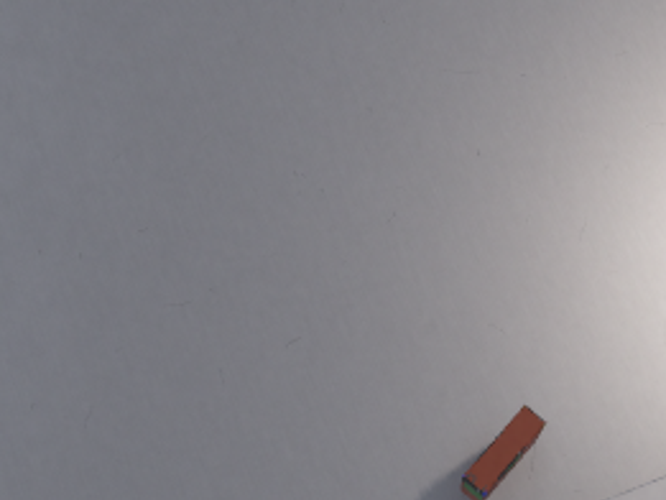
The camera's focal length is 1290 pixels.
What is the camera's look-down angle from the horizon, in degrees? 74°
